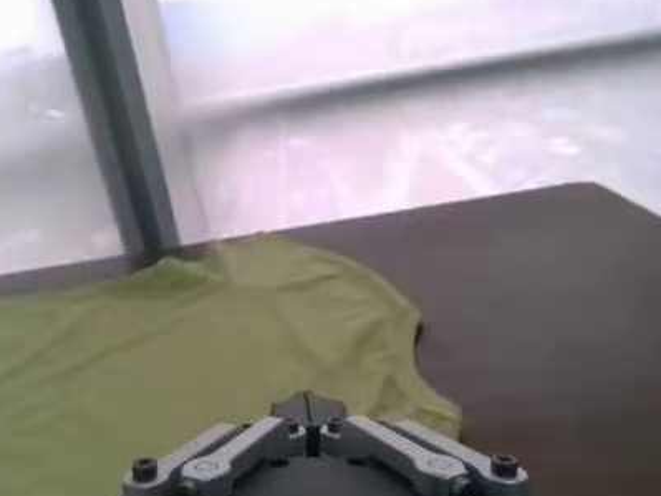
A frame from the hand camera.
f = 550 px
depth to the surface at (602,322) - 45.2 cm
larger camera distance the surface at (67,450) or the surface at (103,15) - the surface at (103,15)
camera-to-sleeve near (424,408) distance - 37.6 cm
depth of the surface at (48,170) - 87.6 cm
